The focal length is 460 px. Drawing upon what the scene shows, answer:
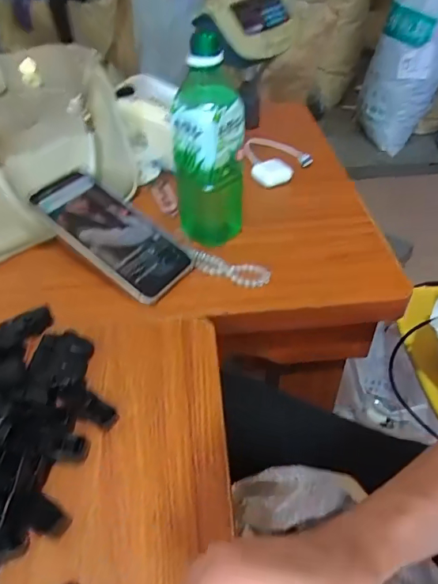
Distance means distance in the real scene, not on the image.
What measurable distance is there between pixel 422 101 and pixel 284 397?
1693 mm

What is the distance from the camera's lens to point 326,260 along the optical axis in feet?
1.604

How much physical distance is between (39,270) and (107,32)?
106.8 cm

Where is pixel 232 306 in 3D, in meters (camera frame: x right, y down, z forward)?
(0.013, 0.014, 0.447)

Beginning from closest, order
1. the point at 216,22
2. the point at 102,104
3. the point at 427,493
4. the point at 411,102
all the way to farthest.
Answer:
1. the point at 427,493
2. the point at 102,104
3. the point at 216,22
4. the point at 411,102

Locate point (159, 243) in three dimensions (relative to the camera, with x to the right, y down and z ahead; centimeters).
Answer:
(-6.2, -5.0, 47.6)

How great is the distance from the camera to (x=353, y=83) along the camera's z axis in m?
2.143

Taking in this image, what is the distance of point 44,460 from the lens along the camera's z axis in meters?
0.313

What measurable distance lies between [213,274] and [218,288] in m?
0.022

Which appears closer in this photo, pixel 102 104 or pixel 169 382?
pixel 169 382

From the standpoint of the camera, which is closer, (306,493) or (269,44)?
(306,493)

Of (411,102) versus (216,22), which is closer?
(216,22)

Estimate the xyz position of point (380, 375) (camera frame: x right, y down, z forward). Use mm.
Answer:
(343, 177, 975)

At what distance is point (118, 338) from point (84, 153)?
21.0 centimetres

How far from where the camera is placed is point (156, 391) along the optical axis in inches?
14.77

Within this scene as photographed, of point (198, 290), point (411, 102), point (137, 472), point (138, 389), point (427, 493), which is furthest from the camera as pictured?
point (411, 102)

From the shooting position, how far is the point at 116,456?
13.28 inches

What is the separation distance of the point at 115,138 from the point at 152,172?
80 mm

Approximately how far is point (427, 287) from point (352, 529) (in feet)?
2.428

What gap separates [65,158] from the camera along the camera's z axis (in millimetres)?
491

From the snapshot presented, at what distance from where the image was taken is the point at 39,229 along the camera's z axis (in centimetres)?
45.5

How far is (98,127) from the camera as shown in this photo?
0.532 metres

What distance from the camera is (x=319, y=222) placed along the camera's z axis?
53.3 cm
